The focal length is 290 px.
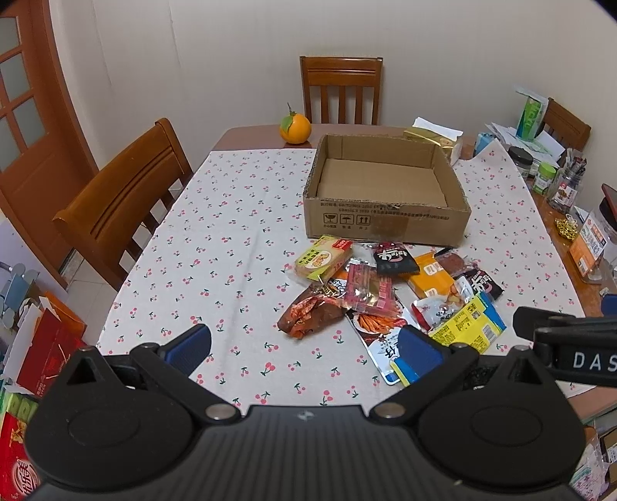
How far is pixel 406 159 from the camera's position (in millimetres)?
569

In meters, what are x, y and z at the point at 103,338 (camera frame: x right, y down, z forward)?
(-0.298, 0.118, 0.337)

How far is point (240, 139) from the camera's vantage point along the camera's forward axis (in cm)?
73.6

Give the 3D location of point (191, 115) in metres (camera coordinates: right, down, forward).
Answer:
(-0.652, -0.820, 1.400)

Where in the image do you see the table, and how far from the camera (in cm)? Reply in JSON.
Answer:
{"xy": [231, 231], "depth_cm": 47.5}

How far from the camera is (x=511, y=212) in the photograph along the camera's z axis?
0.481 m

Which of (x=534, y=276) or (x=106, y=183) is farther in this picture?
(x=106, y=183)

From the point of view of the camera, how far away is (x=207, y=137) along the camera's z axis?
1.504 m

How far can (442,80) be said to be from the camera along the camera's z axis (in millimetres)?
1109

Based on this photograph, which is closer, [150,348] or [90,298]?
[150,348]

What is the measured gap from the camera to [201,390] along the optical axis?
68 millimetres

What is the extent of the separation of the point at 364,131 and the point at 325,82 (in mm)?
634

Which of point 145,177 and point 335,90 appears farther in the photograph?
point 335,90

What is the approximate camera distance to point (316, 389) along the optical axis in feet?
0.966

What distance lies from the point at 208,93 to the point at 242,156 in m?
0.978

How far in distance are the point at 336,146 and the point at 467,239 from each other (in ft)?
1.068

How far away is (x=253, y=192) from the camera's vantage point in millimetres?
549

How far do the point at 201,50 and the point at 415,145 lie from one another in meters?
1.256
